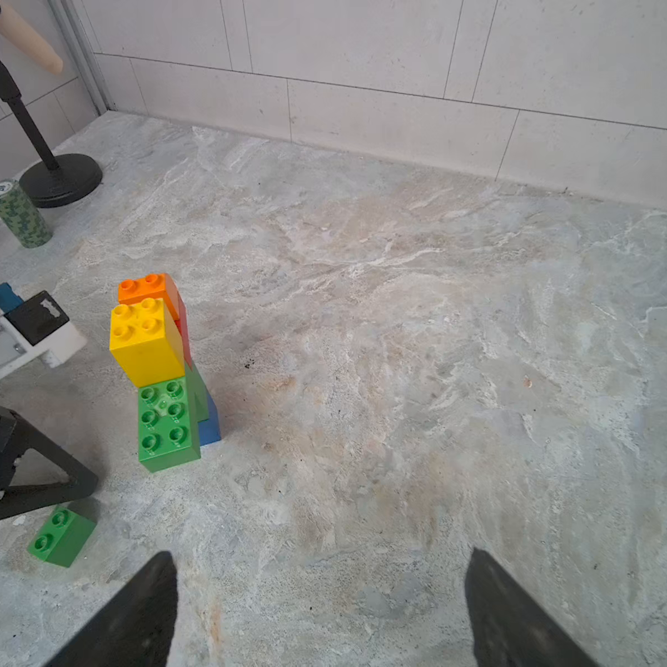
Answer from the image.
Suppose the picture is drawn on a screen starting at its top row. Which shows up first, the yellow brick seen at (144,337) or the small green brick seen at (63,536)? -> the yellow brick
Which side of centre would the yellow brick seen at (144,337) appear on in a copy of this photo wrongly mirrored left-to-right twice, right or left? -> left
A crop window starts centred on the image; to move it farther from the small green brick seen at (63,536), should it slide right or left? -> right
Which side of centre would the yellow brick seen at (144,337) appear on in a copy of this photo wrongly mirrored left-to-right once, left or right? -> right
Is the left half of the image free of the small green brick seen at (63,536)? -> no
